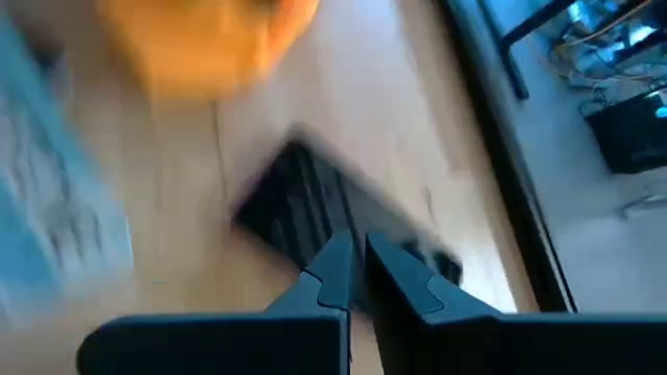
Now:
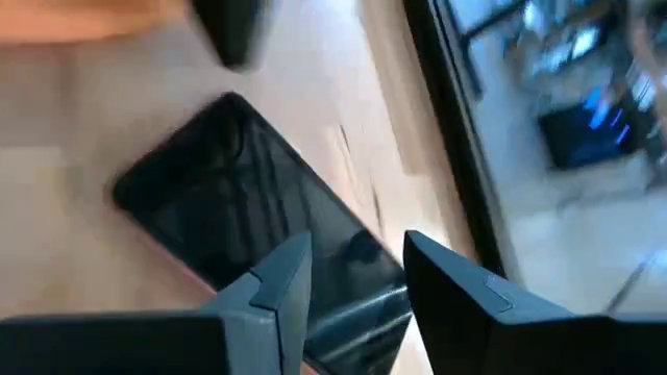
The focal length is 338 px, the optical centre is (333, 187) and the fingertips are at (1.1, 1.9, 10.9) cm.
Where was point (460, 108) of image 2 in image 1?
[501, 115]
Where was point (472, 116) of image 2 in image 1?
[514, 122]
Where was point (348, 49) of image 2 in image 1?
[395, 68]
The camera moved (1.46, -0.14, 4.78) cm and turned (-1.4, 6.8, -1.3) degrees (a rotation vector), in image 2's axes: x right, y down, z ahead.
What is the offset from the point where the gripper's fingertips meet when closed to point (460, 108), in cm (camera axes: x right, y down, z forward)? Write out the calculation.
Same point in image 1: (501, 115)
Lens distortion: small
Corrected for the turn = (501, 115) rotated by (1.4, -6.8, 1.3) degrees = (456, 113)
Parallax in y = 113 - 108 = 5 px, too small to triangulate
Depth by eye ~ 25.4 cm
Right of the camera = (x - centre x) * depth / focal length = (460 - 333) * 25.4 / 338 = 9.5 cm
Down from the camera = (y - centre y) * depth / focal length = (108 - 187) * 25.4 / 338 = -5.9 cm
From the fingertips = (right, down, depth) - fingertips = (9.5, -5.9, 25.4) - (1.1, 1.9, 10.9) = (8.4, -7.8, 14.5) cm
Would the fingertips close on that exact spot? no
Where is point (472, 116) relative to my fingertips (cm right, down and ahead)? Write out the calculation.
Same point in image 1: (514, 122)
Lens distortion: small
Corrected for the turn = (514, 122) rotated by (1.4, -6.8, 1.3) degrees = (467, 121)
Parallax in x = 467 - 472 = -5 px, too small to triangulate
Depth by eye ~ 26.3 cm
Right of the camera = (x - centre x) * depth / focal length = (472 - 333) * 26.3 / 338 = 10.8 cm
Down from the camera = (y - centre y) * depth / focal length = (116 - 187) * 26.3 / 338 = -5.5 cm
From the fingertips = (right, down, depth) - fingertips = (10.8, -5.5, 26.3) - (1.1, 1.9, 10.9) = (9.7, -7.4, 15.4) cm
Would the fingertips close on that exact spot? no
